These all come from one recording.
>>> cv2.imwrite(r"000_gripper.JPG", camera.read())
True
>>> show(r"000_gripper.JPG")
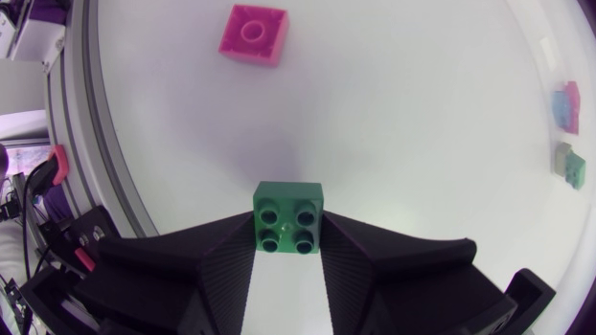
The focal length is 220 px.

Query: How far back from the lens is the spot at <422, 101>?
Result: 12.1 centimetres
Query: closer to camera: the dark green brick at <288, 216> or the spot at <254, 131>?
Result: the dark green brick at <288, 216>
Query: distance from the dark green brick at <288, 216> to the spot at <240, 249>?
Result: 2.8 centimetres
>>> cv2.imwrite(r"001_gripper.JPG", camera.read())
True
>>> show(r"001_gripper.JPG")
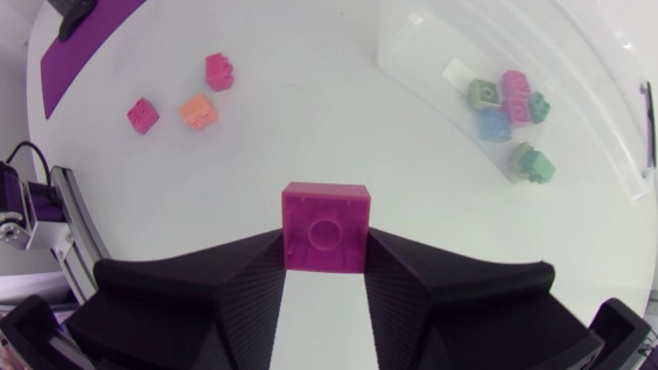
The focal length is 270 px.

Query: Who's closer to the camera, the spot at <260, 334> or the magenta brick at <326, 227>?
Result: the spot at <260, 334>
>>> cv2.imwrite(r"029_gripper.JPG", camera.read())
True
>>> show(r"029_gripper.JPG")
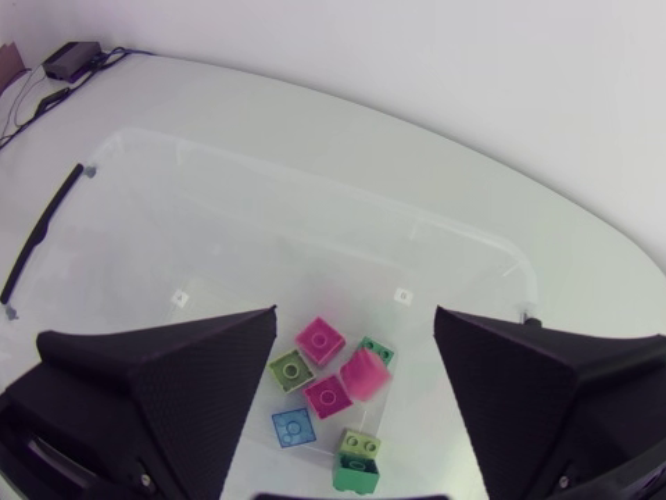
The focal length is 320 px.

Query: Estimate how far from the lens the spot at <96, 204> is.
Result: 17.2 centimetres
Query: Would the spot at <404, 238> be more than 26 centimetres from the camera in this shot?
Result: no
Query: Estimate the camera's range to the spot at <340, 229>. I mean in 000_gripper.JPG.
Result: 7.0 centimetres
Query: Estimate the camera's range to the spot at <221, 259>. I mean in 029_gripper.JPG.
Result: 32.7 centimetres
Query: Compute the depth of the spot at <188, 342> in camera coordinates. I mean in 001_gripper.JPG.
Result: 3.3 centimetres
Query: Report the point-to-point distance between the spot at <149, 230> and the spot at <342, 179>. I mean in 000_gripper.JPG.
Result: 16.0 centimetres
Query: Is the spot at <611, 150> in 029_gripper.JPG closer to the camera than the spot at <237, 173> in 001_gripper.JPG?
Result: no
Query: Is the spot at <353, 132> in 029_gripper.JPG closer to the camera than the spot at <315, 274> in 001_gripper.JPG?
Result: no
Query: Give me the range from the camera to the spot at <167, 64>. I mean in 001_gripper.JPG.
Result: 27.3 centimetres
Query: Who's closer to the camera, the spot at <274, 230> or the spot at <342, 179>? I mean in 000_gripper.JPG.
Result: the spot at <274, 230>
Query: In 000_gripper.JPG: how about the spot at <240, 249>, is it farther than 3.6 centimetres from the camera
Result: yes
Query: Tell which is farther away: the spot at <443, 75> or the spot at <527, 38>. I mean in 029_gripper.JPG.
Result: the spot at <443, 75>
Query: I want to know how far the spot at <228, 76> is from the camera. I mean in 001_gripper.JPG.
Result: 25.1 centimetres
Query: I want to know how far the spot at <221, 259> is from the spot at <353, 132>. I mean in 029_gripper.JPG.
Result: 25.2 centimetres
